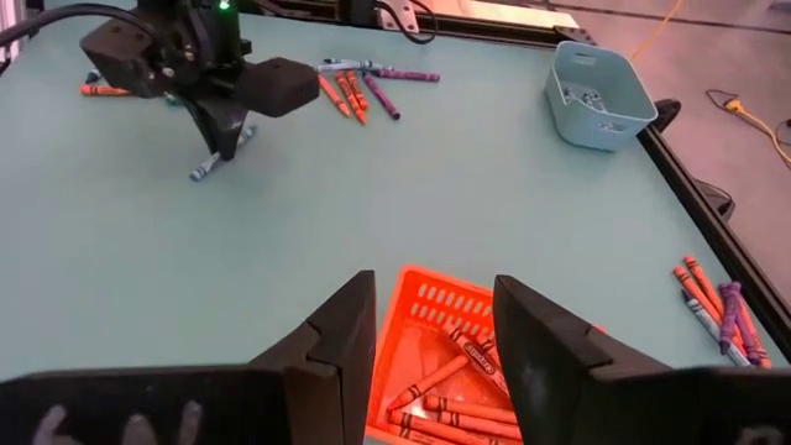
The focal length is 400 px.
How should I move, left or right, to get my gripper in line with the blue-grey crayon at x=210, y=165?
left
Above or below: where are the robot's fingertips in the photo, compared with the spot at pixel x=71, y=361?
above
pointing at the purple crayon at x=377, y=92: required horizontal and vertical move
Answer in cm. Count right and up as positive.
-3.8, 3.4
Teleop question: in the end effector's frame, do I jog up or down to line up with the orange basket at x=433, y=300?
down
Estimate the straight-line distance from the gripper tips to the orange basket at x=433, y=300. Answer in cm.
19.0
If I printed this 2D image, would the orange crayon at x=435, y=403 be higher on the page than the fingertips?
no
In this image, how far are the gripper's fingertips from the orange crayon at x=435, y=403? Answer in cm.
19.1
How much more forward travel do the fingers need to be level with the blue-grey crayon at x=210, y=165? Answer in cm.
26.9
